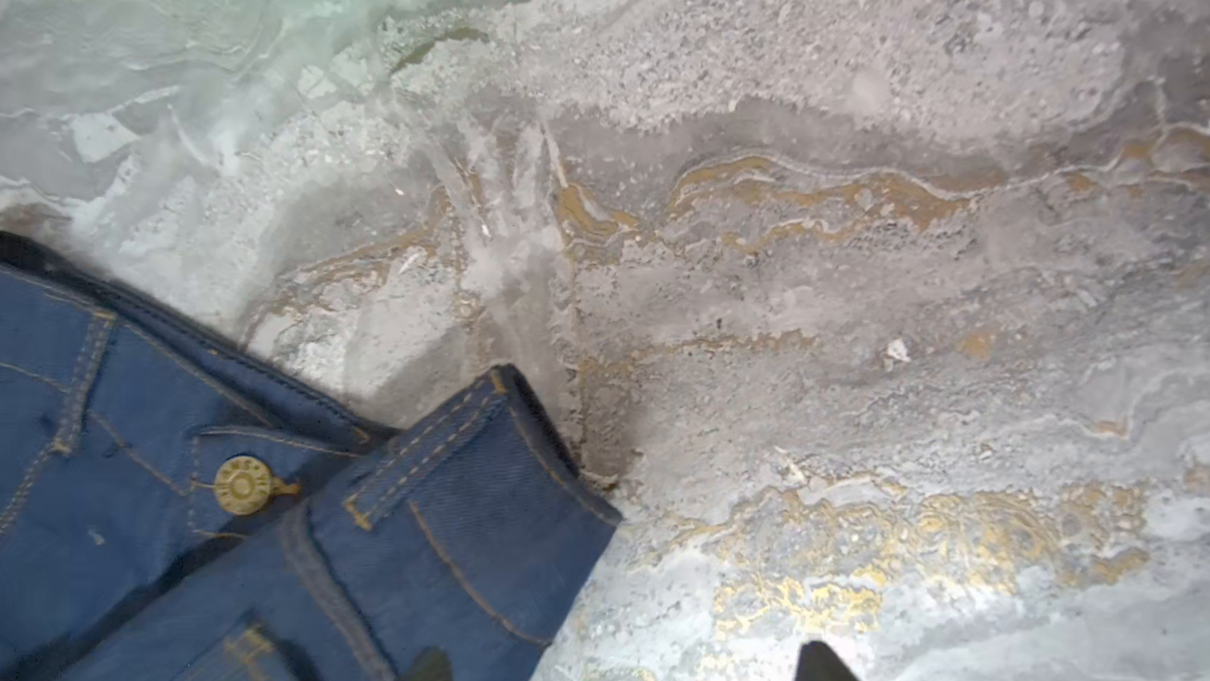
| the brass button width | 2.2 cm |
| the waistband vs the brass button nearer | the waistband |
